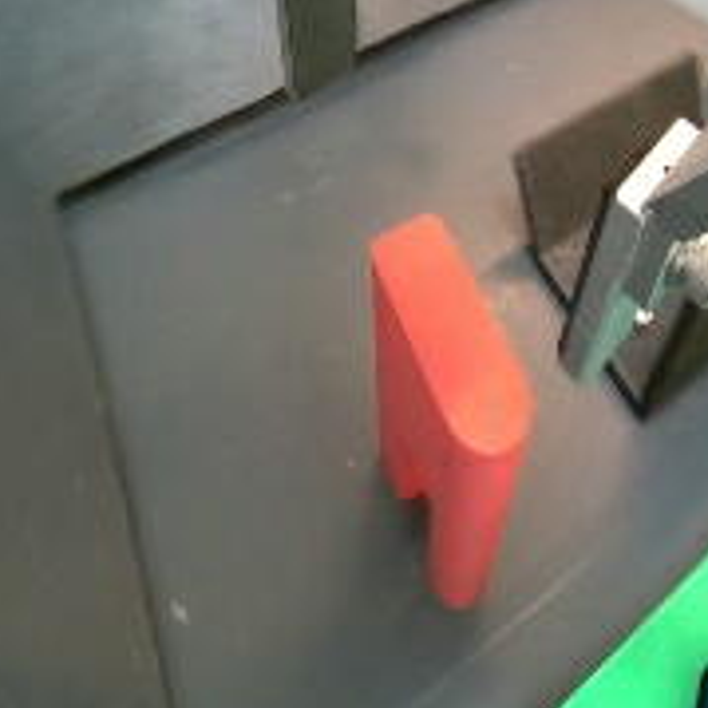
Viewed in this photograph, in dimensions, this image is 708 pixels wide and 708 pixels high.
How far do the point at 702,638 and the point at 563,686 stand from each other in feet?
0.193

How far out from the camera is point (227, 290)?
12.21 inches

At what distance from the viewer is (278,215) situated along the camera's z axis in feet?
1.080

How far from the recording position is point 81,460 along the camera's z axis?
255 millimetres

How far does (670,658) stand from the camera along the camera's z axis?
7.09 inches

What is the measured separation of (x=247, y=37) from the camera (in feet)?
1.138

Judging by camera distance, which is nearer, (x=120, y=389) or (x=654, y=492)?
(x=654, y=492)

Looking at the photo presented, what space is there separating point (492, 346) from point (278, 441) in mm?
131

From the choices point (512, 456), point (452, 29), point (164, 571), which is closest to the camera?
point (512, 456)

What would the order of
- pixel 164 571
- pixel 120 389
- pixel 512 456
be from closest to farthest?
pixel 512 456 < pixel 164 571 < pixel 120 389

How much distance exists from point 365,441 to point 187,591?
8.4cm

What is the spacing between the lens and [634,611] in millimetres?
235

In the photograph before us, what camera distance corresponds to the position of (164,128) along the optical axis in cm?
34.1

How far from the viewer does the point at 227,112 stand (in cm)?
34.9

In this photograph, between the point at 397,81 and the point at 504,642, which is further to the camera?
the point at 397,81

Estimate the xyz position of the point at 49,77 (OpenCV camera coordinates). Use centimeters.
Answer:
(-15.7, -10.7, 32.4)

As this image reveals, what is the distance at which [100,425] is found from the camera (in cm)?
27.1

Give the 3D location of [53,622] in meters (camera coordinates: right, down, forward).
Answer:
(-0.098, 0.066, 0.214)

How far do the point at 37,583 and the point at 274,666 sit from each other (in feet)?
0.277

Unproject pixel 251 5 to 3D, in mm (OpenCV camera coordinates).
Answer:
(-58, -147, 346)

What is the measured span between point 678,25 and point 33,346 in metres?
0.394

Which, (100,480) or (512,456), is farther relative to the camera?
(100,480)

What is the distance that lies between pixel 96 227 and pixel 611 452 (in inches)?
10.58
